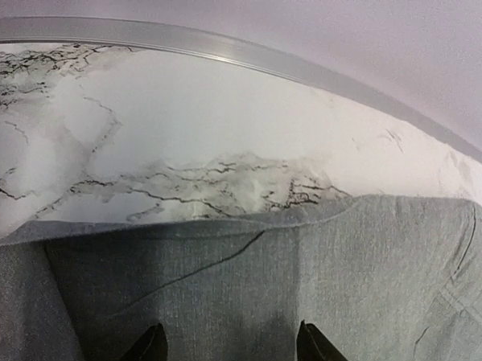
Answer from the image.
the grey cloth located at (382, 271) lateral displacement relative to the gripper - right by 8 cm
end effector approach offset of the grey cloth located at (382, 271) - 4 cm
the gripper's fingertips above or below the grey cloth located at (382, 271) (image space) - below
